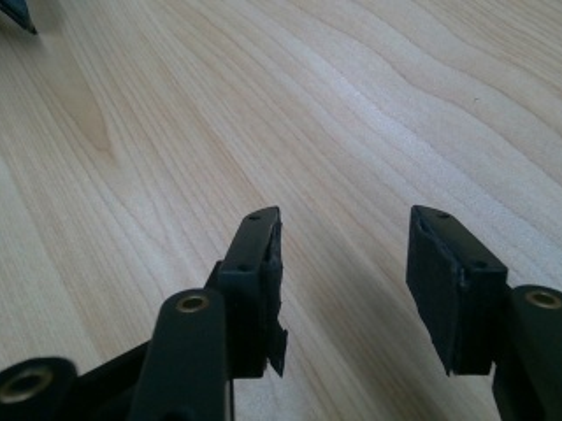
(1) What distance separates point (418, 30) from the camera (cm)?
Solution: Point (418, 30) appears at a camera distance of 14 centimetres.
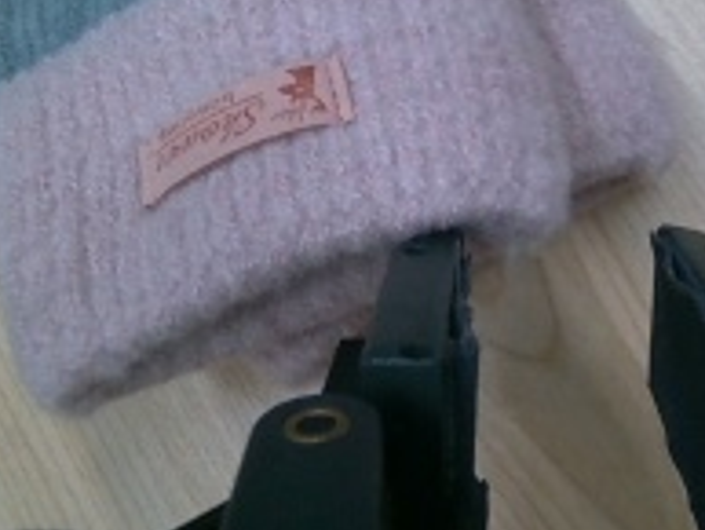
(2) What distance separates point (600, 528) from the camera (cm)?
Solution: Point (600, 528) appears at a camera distance of 12 centimetres.
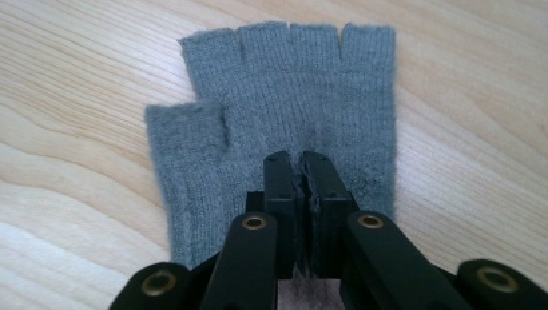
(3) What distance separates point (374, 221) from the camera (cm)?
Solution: Point (374, 221) appears at a camera distance of 7 centimetres.
